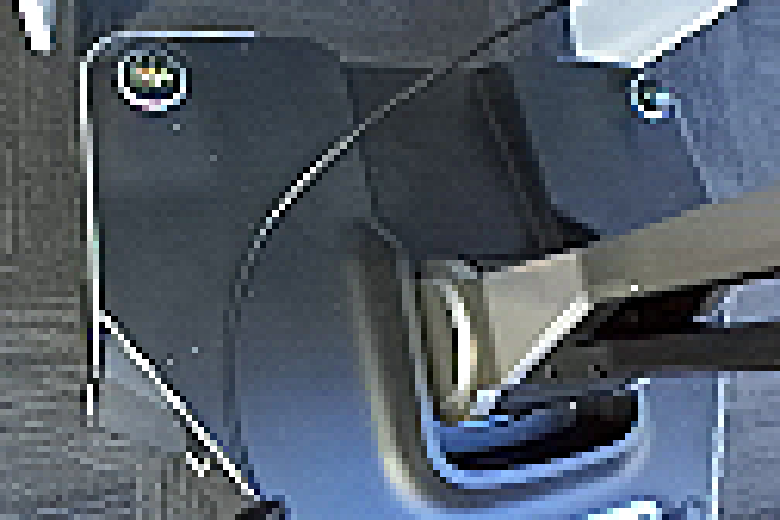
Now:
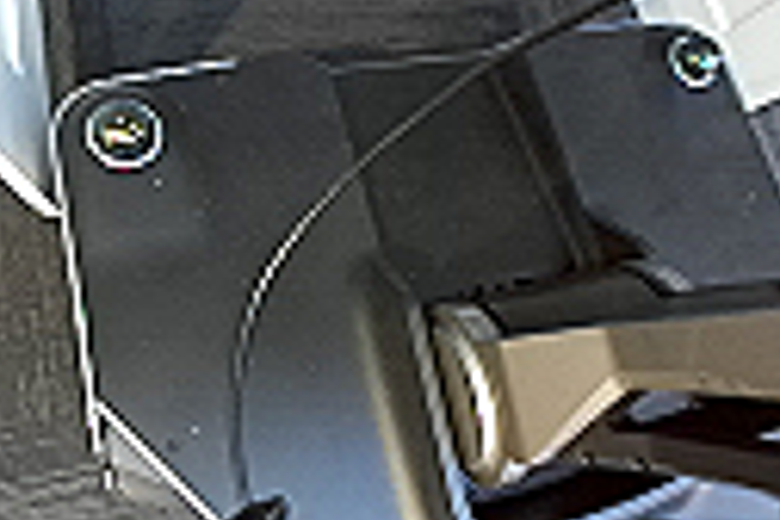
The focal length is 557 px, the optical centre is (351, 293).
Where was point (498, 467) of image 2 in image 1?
[468, 403]
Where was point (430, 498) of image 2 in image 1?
[403, 431]
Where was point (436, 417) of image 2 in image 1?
[416, 360]
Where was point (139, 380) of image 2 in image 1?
[143, 299]
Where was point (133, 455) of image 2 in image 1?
[132, 368]
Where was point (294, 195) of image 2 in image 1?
[298, 155]
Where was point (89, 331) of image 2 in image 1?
[101, 247]
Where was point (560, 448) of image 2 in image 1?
[530, 368]
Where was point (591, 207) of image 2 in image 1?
[558, 205]
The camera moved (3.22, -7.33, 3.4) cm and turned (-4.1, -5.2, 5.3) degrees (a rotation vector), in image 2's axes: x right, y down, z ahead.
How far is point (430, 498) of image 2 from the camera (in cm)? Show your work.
In image 1: (403, 431)
Lens distortion: small
With the camera's turn undone = (403, 431) rotated by (4.1, 5.2, -5.3) degrees = (464, 383)
Disparity in y = 383 - 498 = -115 px
Pixels from centre = 383 - 293 = 90 px
Depth = (focal length * move down - pixels from centre * move ahead) / disparity = (557 * (-7.33) - 90 * 3.4) / (-115) = (-4082.81 - 306) / (-115) = -4388.81 / (-115) = 38.2 cm
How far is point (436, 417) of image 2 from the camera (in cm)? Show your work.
In image 1: (416, 360)
Lens distortion: small
With the camera's turn undone = (416, 360) rotated by (4.1, 5.2, -5.3) degrees = (472, 312)
Disparity in y = 312 - 417 = -105 px
Pixels from centre = 312 - 293 = 19 px
Depth = (focal length * move down - pixels from centre * move ahead) / disparity = (557 * (-7.33) - 19 * 3.4) / (-105) = (-4082.81 - 64.6) / (-105) = -4147.41 / (-105) = 39.5 cm
